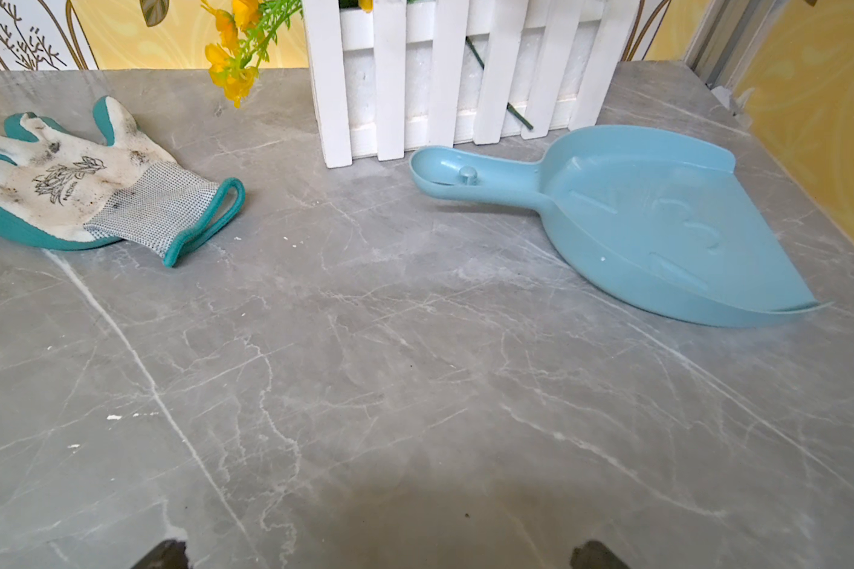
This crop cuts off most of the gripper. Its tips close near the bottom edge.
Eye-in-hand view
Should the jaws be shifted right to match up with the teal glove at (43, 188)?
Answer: no
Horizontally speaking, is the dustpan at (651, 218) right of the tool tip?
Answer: yes
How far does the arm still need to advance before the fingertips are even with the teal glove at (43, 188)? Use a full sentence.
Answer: The axial distance from the jaws to the teal glove at (43, 188) is 8.1 inches.
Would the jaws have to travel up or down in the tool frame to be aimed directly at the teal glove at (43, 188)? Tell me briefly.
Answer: It's up in the gripper's frame.
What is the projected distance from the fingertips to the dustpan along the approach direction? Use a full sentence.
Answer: Measured along the approach axis, the fingertips are short of the dustpan by 7.0 inches.
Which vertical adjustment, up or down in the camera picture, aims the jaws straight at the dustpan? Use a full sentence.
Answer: In the wrist camera image, pointing straight at the dustpan requires the gripper to move up.
